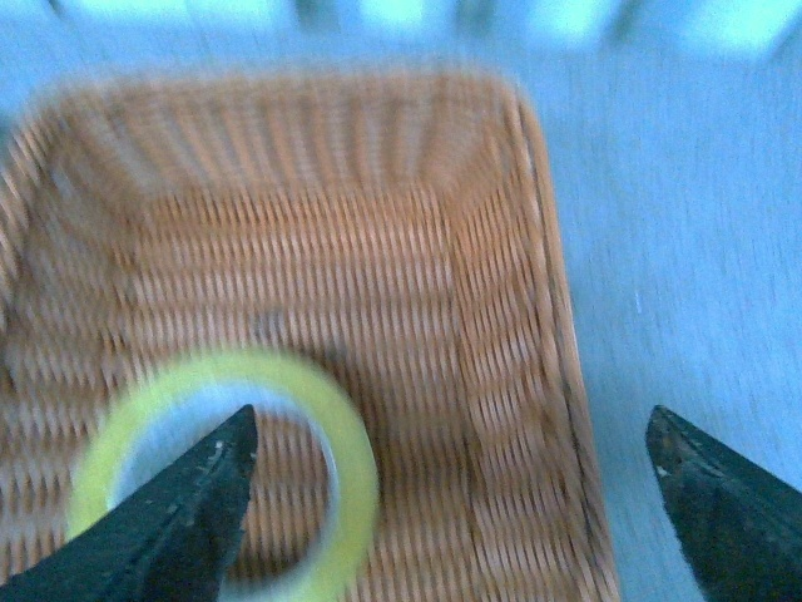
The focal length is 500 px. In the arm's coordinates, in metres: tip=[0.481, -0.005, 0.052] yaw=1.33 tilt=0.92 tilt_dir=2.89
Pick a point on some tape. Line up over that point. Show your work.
Tape: at (191, 398)
Spot straight below the gripper: (412, 471)
Gap right in the picture ≈ -0.084 m
Gap up in the picture ≈ 0.020 m
Picture right, in the arm's axes = (cos(yaw), sin(yaw)) = (cos(1.33), sin(1.33)) = (0.238, 0.971)
Picture up, in the arm's axes = (-sin(yaw), cos(yaw)) = (-0.971, 0.238)
Move = gap right × picture right + gap up × picture up = -0.084 × (0.238, 0.971) + 0.020 × (-0.971, 0.238) = (-0.039, -0.077) m
Target = tip + move = (0.481, -0.005) + (-0.039, -0.077) = (0.442, -0.082) m
Distance to move = √((-0.039)² + (-0.077)²) = 0.086 m
Lined up before moving (within 0.02 m)? 0.086 ≥ 0.02, so no
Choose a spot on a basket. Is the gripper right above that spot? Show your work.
Basket: at (357, 222)
Spot straight below the gripper: (412, 471)
Gap right in the picture ≈ -0.031 m
Gap up in the picture ≈ 0.128 m
Picture right, in the arm's axes = (cos(yaw), sin(yaw)) = (cos(1.33), sin(1.33)) = (0.238, 0.971)
Picture up, in the arm's axes = (-sin(yaw), cos(yaw)) = (-0.971, 0.238)
Move = gap right × picture right + gap up × picture up = -0.031 × (0.238, 0.971) + 0.128 × (-0.971, 0.238) = (-0.132, 0.000) m
Target = tip + move = (0.481, -0.005) + (-0.132, 0.000) = (0.349, -0.005) m
Distance to move = √((-0.132)² + 0.000²) = 0.132 m
Lined up (within 0.02 m)? 0.132 ≥ 0.02, so no
